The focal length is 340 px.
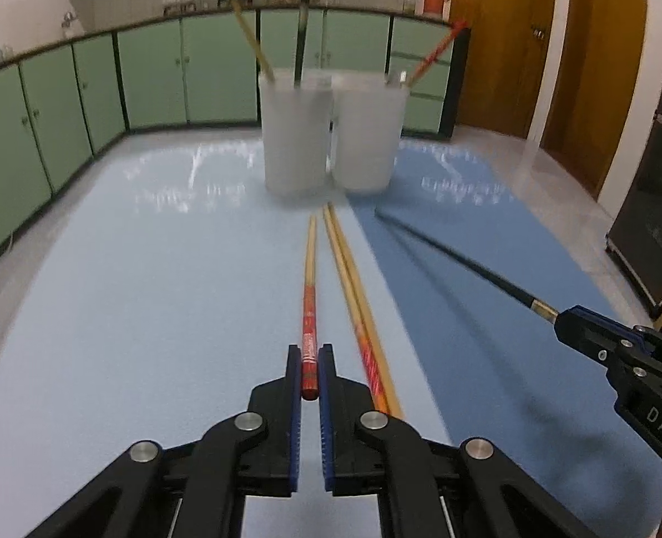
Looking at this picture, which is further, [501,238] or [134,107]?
[134,107]

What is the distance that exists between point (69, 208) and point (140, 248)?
141.1 centimetres

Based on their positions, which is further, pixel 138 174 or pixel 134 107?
pixel 134 107

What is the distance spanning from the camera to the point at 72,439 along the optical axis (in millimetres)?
143

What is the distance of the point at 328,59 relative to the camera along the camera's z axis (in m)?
1.647

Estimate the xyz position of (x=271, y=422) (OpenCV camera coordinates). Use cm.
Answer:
(-1.4, 3.8, 7.7)

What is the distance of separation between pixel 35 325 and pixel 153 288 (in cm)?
11.4

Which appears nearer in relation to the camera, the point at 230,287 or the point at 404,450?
the point at 404,450

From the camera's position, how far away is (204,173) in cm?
38.4

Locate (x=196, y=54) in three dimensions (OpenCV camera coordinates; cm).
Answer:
(-76.1, -125.2, 158.3)

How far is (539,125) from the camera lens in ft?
7.411

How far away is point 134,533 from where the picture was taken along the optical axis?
0.036 meters

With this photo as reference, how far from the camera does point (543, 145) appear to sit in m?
2.303

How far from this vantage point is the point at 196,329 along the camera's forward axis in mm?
219

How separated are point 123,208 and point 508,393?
40.2 centimetres

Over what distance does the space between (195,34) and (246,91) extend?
48.8 cm

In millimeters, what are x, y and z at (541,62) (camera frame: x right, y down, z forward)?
(1719, -1627, 1957)

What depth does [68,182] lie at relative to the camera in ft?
4.581

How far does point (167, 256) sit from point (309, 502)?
8.88 inches

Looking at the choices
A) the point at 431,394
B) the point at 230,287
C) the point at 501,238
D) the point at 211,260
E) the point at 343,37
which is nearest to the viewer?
the point at 431,394

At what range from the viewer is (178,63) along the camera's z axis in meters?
1.607

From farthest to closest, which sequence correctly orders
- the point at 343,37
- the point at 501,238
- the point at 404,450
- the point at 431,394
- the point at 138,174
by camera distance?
the point at 343,37
the point at 138,174
the point at 501,238
the point at 431,394
the point at 404,450

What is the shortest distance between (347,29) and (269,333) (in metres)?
1.875
